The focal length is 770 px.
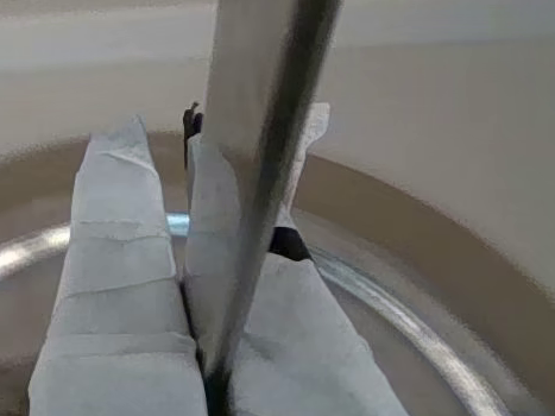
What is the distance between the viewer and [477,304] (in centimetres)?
28.5

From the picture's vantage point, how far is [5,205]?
270mm

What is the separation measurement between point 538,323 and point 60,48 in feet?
0.674

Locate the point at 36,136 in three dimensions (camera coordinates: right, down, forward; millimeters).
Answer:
(-96, -29, 294)

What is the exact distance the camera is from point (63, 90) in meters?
0.306

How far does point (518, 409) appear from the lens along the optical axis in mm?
266

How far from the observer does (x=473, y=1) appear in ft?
1.101

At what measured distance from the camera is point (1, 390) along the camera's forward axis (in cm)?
23.5

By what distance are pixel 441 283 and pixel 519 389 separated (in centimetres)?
4.1

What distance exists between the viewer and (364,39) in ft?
1.104

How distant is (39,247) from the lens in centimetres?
26.3

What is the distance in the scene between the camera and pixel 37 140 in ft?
0.959

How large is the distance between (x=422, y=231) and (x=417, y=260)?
13mm

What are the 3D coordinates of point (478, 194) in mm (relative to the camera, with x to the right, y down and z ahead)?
(74, -6, 314)

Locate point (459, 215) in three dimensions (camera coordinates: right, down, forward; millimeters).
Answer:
(65, 2, 308)

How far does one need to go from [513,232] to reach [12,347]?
187 mm
